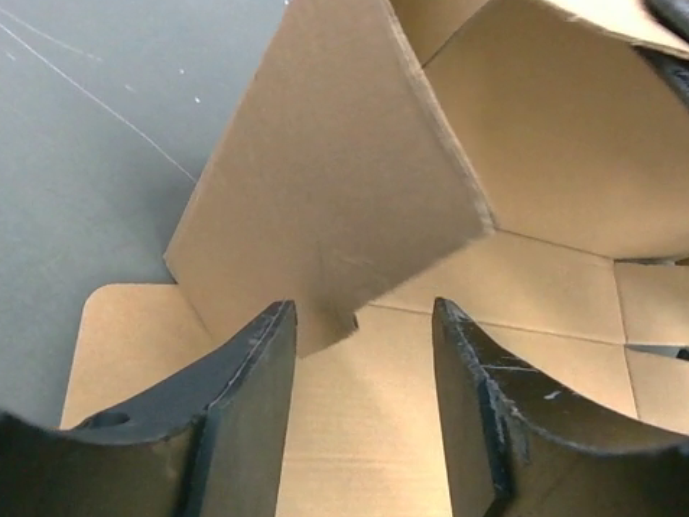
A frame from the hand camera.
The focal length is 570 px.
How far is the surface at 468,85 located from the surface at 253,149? Roughly 99 millimetres in a straight line.
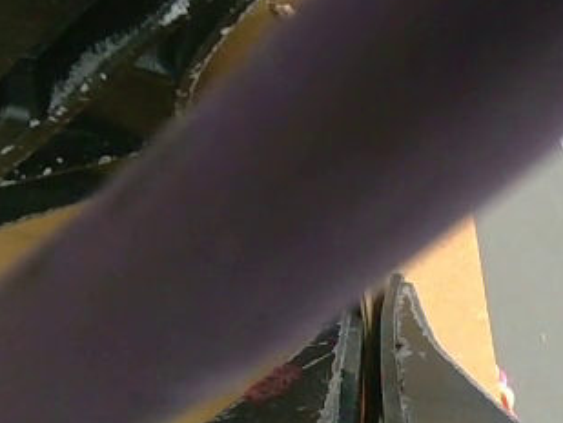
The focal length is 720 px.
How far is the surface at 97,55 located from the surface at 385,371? Roughly 71 millimetres in a straight line.
